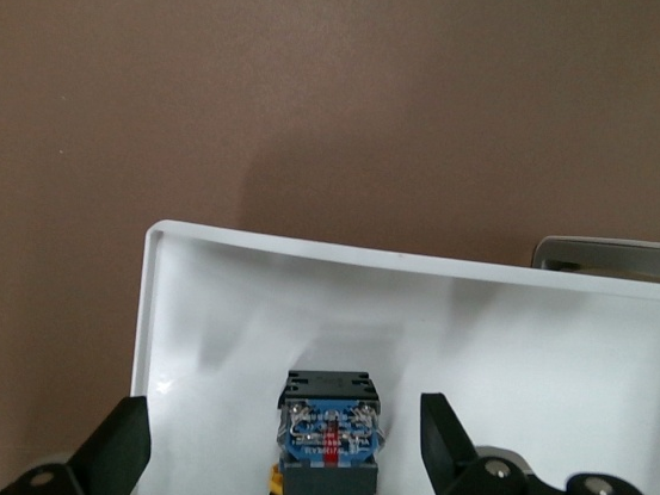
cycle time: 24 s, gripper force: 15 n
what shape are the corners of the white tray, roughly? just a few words slightly rounded corners
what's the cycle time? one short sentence the cycle time is 24 s.
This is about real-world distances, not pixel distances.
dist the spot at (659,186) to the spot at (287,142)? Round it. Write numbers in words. twenty-two centimetres
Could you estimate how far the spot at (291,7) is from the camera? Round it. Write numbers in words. twenty-five centimetres
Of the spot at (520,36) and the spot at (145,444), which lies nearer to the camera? the spot at (145,444)
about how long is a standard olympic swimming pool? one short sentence an olympic swimming pool is 50 metres long.
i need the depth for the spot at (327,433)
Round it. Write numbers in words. sixteen centimetres
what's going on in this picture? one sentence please a black gripper is held over a white tray with a small black and blue electrical-looking part in it, on a brown surface.
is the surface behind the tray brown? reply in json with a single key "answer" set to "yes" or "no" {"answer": "yes"}
